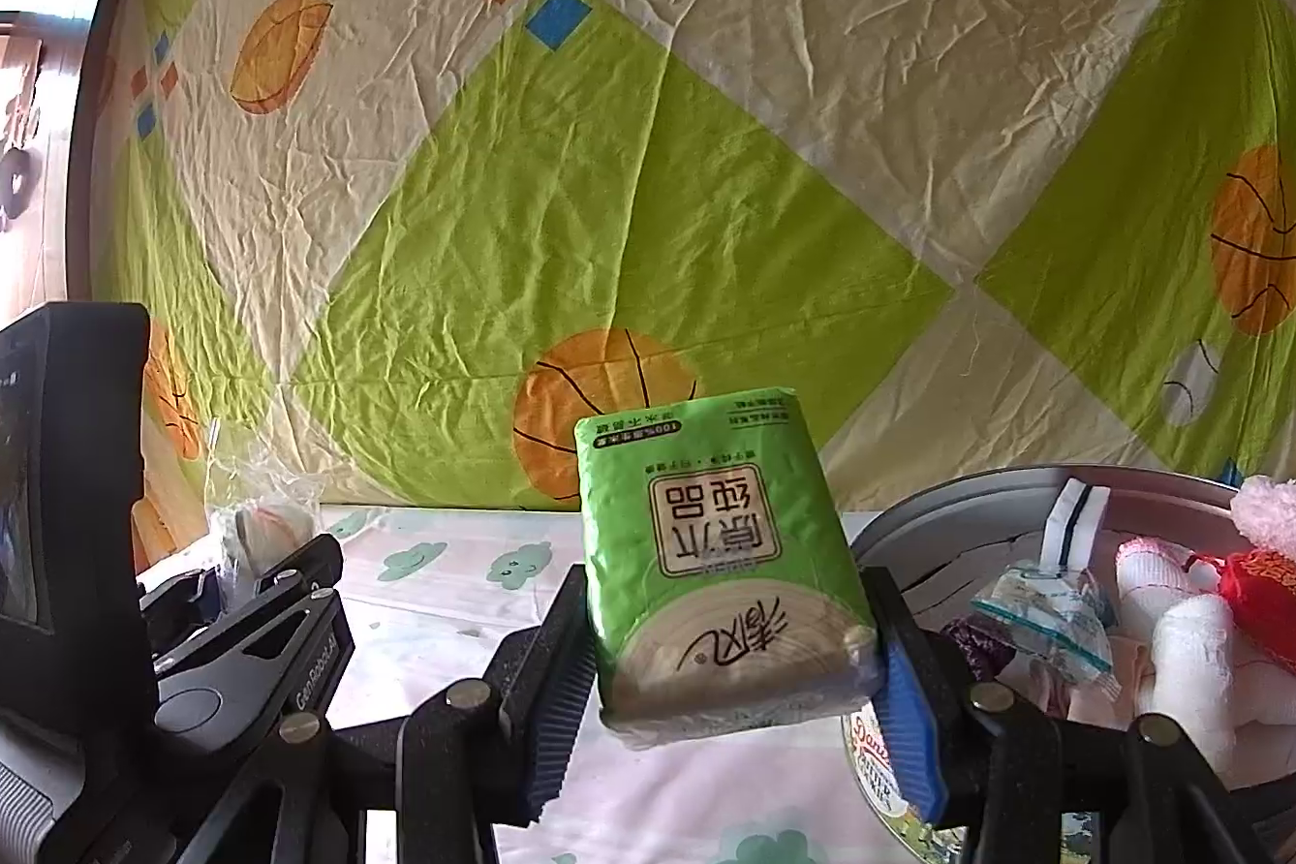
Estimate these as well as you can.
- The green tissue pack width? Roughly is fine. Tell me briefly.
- Approximately 5 centimetres.
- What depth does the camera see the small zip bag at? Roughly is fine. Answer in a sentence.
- The camera is 19 centimetres from the small zip bag.
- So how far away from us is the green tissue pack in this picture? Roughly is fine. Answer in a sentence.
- It's 10 centimetres away.
